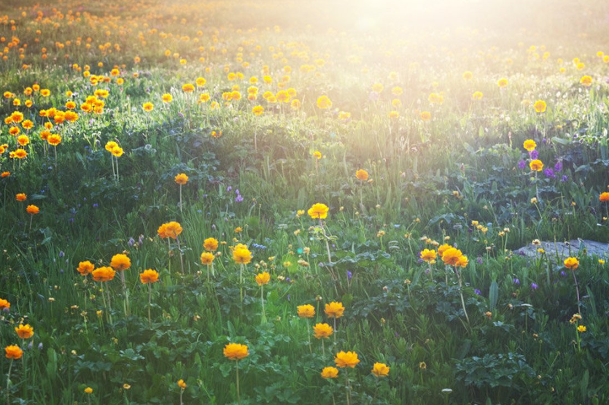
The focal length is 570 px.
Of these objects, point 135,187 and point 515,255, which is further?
point 135,187

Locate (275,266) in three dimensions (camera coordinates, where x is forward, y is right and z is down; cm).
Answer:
(419, -21, 46)

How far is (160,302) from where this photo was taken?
3803 millimetres

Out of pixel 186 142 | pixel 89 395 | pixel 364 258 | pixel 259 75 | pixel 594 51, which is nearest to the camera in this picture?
pixel 89 395

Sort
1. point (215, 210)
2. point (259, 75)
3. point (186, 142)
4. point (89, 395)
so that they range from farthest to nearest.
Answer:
point (259, 75), point (186, 142), point (215, 210), point (89, 395)

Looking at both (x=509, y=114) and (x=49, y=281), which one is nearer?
(x=49, y=281)

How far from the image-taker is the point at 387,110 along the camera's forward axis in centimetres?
760

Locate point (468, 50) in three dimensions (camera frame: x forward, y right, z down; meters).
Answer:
(15.23, 4.45, -4.12)

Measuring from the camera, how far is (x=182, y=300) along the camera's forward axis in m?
3.79

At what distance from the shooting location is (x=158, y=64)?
44.7 feet

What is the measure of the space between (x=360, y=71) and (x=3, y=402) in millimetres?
9464

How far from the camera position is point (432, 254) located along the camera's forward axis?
133 inches

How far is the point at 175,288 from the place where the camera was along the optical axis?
12.4ft

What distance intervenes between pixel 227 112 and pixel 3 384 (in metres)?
4.59

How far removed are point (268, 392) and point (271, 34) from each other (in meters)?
17.8

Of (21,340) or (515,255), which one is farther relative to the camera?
(515,255)

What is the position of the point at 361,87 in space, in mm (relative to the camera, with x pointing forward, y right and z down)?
(8872, 899, -1802)

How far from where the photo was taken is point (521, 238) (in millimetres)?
4629

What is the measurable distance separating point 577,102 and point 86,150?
630 centimetres

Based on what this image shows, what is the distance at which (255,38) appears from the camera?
1743cm

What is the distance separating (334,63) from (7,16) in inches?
557

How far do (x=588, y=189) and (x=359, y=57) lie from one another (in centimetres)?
793

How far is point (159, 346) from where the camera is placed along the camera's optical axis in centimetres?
325
